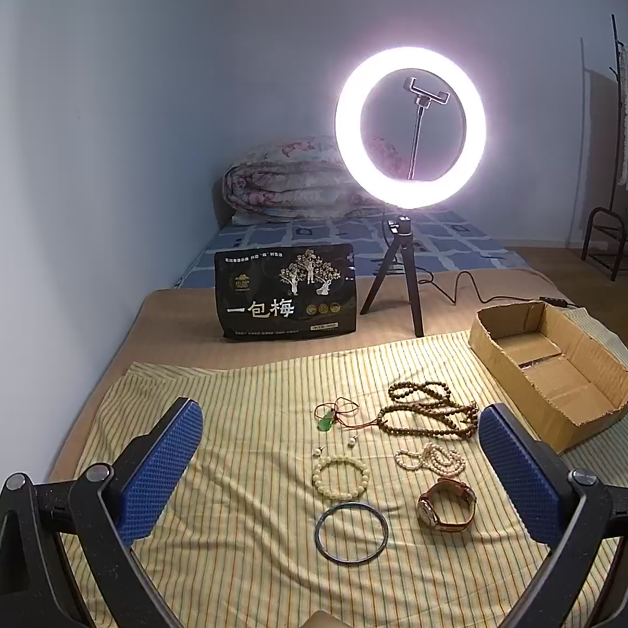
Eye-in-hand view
Is the cardboard box at (567, 385) most distant from the right or left edge of the photo? -> Left
For the cardboard box at (567, 385) to be kept by the crop, which half of the frame should be trimmed off, left or right? -> Left
Which side of the brown-strap watch do I nudge, left or right, so it ends up closer to the middle of the image? -> Right
Which side, right or left, should the arm veer to avoid clipping the brown-strap watch? -> Left
